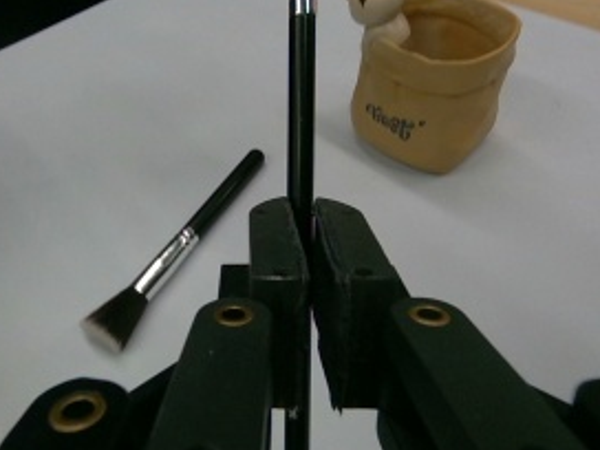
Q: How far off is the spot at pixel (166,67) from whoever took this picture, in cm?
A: It's roughly 38.9 cm from the lens.
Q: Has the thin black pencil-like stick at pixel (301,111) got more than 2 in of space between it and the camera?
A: Yes.
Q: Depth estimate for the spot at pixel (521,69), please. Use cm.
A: 34.5 cm from the camera.
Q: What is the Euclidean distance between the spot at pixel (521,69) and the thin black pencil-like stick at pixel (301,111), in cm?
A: Best guess: 31.4 cm.
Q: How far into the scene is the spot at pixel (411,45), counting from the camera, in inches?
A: I'd say 11.2 in.
